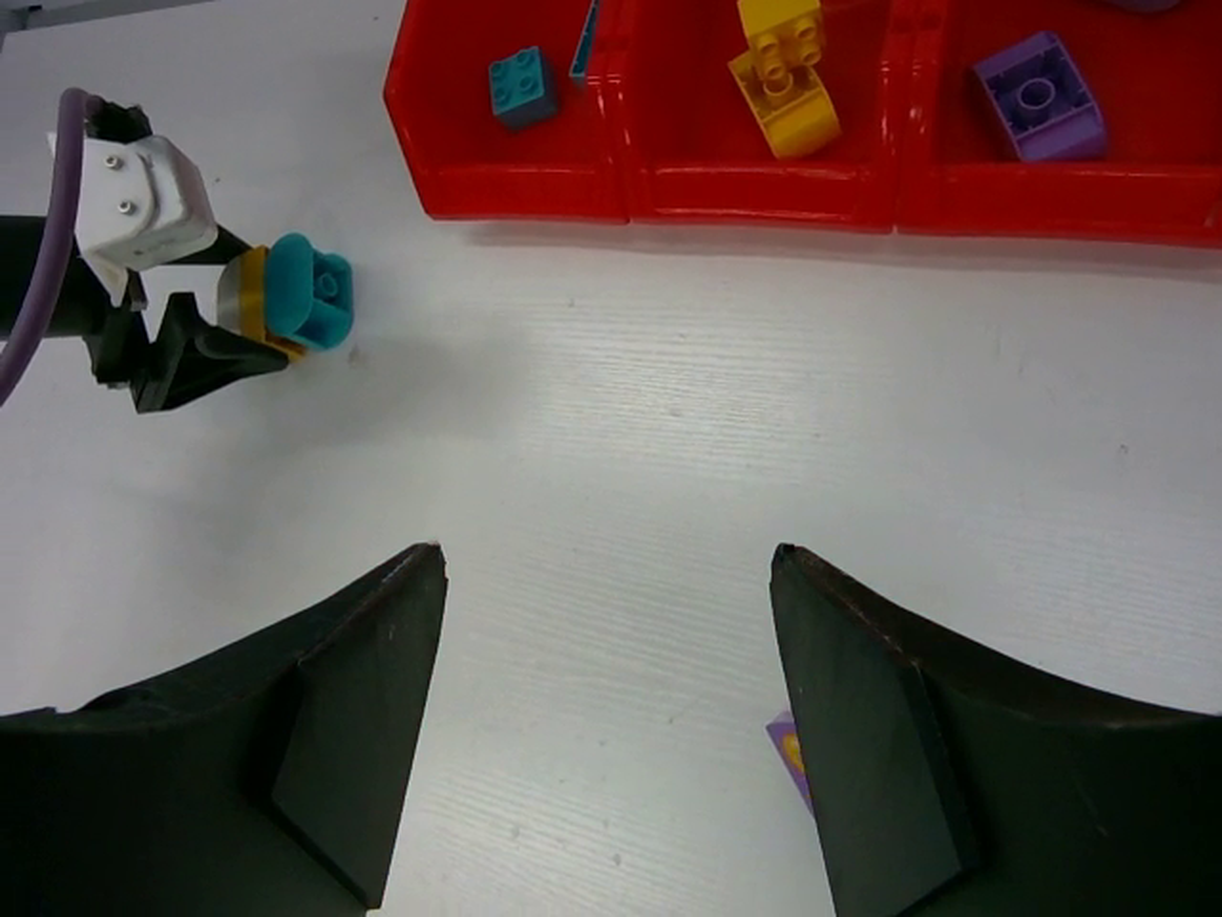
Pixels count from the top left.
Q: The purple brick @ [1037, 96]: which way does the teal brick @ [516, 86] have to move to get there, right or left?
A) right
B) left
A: A
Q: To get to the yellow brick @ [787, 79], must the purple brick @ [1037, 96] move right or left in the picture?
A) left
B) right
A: A
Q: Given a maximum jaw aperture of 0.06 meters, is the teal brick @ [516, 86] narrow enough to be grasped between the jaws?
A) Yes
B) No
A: A
